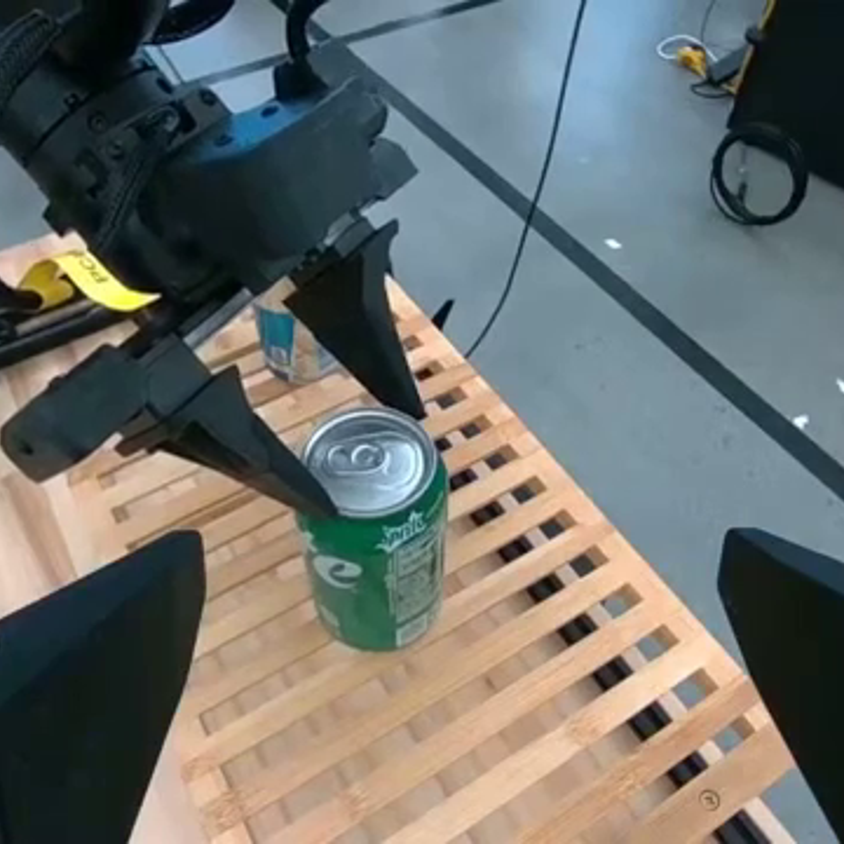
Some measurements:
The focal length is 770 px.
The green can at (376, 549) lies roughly eight inches from the fingertips.
